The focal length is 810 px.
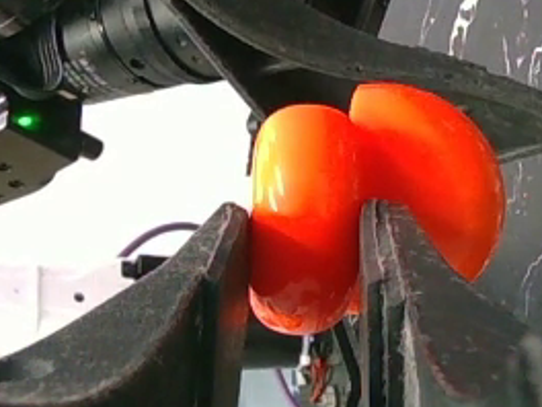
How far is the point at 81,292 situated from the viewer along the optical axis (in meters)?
0.550

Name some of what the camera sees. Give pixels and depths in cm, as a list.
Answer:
- red charging case [413, 167]: 14.6 cm

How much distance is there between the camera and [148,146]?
0.876 meters

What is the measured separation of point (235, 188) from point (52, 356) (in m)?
0.838

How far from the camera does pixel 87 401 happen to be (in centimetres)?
5.2

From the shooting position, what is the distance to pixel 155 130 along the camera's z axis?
86.5cm

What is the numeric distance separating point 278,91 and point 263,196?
8.6 cm

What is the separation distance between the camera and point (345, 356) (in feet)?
1.811

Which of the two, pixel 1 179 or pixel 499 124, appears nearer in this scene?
pixel 499 124

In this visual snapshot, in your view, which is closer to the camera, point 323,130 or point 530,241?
point 323,130

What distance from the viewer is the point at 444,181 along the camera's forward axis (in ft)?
0.476

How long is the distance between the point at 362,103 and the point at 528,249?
0.193m

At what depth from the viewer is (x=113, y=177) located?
2.924ft

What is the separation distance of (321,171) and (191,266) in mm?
37

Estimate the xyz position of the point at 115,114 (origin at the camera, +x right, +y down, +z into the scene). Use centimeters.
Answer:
(-15.8, -9.4, 85.0)

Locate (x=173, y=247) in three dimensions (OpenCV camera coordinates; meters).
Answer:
(-0.109, 0.048, 0.946)

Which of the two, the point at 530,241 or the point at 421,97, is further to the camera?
the point at 530,241

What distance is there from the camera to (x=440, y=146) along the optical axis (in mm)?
146
